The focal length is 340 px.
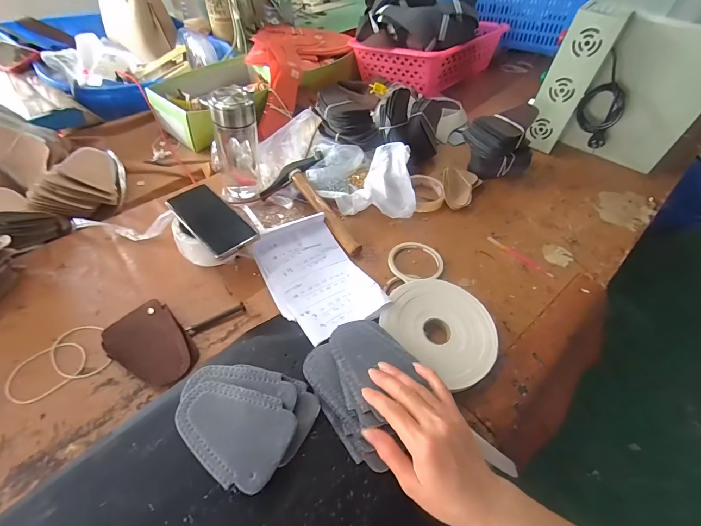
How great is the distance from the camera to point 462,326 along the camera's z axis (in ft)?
1.595

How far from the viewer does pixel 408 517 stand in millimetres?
368

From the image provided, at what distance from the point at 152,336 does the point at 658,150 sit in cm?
103.4

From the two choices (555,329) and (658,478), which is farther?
(658,478)

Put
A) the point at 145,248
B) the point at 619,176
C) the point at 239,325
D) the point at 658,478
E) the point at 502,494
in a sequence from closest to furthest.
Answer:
the point at 502,494, the point at 239,325, the point at 145,248, the point at 619,176, the point at 658,478

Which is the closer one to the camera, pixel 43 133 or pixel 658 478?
pixel 43 133

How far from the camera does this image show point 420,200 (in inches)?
26.87

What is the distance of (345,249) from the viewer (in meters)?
0.578

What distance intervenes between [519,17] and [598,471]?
1431 mm

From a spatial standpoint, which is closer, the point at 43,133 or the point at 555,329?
the point at 555,329

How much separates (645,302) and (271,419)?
1.532 meters

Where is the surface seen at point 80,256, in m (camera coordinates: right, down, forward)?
(-0.441, -0.011, 0.553)

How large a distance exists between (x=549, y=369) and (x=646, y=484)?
100.8cm

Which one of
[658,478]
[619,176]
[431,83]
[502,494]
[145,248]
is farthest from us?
[658,478]

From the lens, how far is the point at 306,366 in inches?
16.52

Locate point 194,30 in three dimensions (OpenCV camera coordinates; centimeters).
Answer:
(-44.6, -66.6, 97.1)

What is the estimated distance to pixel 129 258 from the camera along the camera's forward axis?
560mm

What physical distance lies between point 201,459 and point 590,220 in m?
0.758

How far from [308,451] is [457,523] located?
163 millimetres

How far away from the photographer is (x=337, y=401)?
0.388 metres

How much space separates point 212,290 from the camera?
52.7 cm

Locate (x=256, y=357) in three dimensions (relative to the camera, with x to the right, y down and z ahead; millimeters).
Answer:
(-121, 122, 436)

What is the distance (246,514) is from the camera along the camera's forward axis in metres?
0.336
